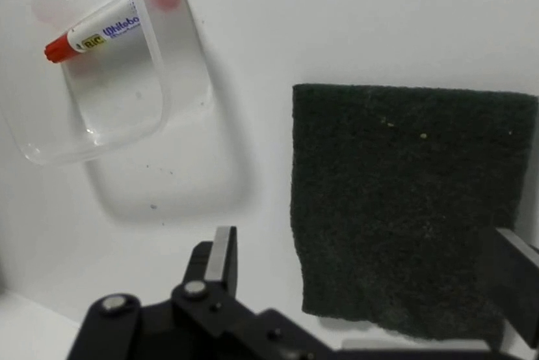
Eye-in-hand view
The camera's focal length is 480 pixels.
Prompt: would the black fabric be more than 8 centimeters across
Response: Yes

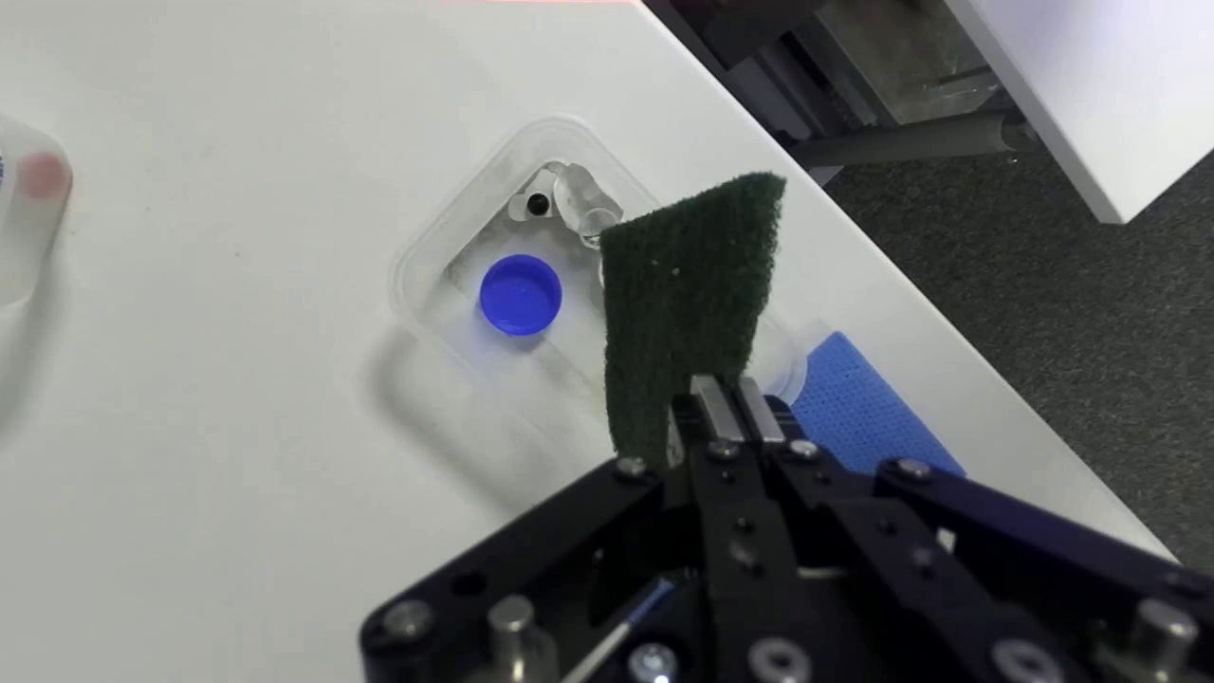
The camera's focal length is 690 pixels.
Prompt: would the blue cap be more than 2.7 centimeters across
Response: Yes

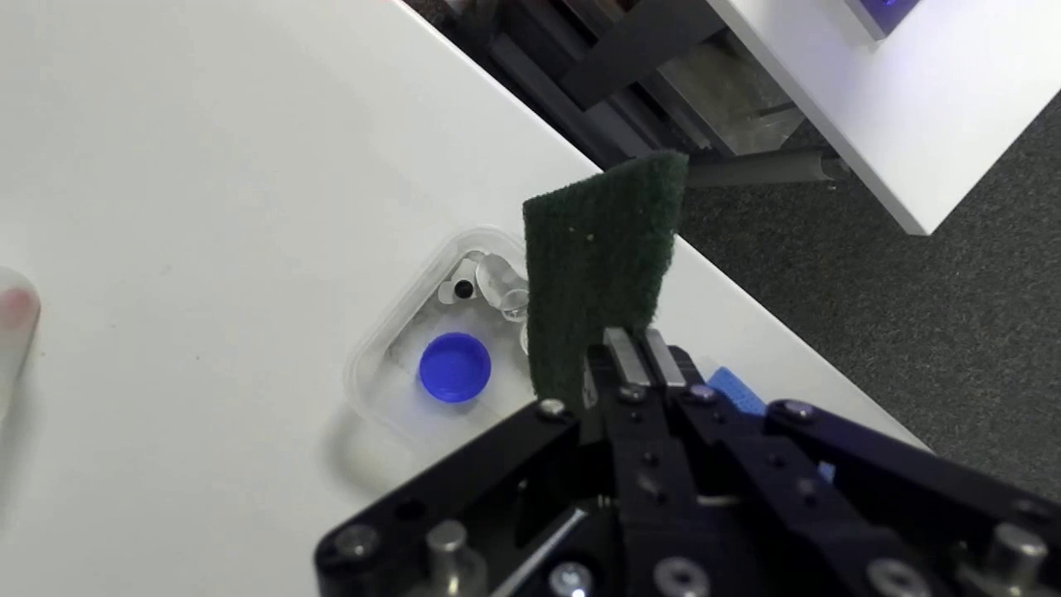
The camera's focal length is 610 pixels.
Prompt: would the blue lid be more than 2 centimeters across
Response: Yes

